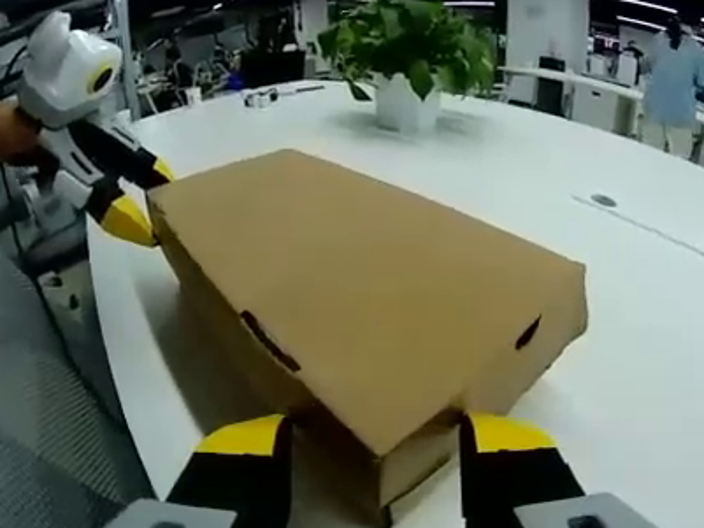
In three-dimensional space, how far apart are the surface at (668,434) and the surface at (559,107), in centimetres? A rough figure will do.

About 492 centimetres.

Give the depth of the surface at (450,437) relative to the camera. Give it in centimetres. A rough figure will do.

The depth is 11 centimetres.

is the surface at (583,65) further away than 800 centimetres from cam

No.

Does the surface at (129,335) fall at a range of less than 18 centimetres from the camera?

No.

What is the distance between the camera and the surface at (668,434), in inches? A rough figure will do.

It's roughly 6 inches from the lens.

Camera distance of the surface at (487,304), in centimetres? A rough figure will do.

Around 14 centimetres.

